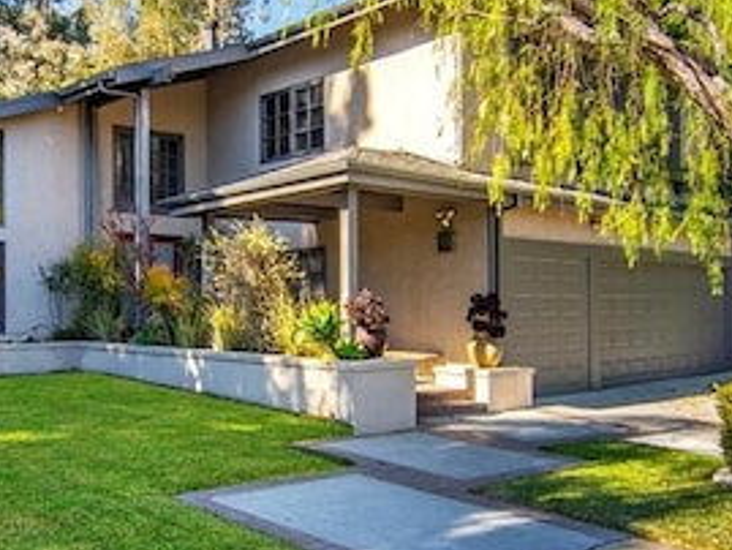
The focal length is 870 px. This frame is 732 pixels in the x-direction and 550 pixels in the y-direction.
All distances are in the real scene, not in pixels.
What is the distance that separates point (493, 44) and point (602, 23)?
128 centimetres

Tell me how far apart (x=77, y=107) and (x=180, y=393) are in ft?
24.0

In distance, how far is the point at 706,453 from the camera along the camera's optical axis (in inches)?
358

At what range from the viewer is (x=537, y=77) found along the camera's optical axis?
354 inches

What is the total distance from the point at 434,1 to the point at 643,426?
233 inches

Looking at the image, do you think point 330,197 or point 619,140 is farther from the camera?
point 330,197

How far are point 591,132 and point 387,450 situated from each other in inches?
148

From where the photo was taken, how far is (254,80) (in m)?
17.0

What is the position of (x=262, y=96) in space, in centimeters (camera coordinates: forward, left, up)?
(1677, 203, 344)

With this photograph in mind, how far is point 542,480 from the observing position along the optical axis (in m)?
7.71

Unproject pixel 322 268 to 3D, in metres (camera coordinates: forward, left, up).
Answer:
(15.63, 0.81, 0.12)

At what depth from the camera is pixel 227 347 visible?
40.9ft

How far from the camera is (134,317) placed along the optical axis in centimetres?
1546

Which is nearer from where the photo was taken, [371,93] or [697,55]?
[697,55]

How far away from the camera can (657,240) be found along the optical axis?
9070 millimetres

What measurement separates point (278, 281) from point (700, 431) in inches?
227

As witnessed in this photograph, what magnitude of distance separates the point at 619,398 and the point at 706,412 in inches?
61.8

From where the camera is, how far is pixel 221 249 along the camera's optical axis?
13.0m

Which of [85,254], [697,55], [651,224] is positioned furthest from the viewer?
[85,254]

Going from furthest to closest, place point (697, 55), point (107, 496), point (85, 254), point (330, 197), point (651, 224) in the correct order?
point (85, 254) > point (330, 197) > point (651, 224) > point (697, 55) > point (107, 496)

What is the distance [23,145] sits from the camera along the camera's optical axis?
15.9 m

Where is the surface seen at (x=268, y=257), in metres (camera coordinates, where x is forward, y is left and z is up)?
(12.48, 1.44, 0.25)

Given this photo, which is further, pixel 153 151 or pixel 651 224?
pixel 153 151
